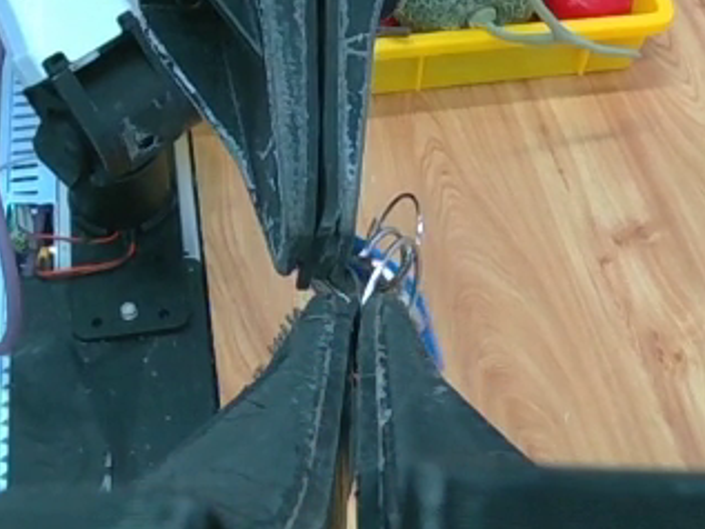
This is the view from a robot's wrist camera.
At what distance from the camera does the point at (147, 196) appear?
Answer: The camera is 23.3 in from the point at (147, 196).
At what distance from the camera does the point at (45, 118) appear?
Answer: The camera is 20.4 in from the point at (45, 118).
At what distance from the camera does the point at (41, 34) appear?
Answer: The camera is 19.0 in from the point at (41, 34).
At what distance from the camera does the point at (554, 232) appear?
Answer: The camera is 25.1 in from the point at (554, 232).
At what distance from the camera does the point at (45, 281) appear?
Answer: The camera is 23.5 in from the point at (45, 281).
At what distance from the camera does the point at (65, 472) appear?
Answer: The camera is 20.9 in from the point at (65, 472).
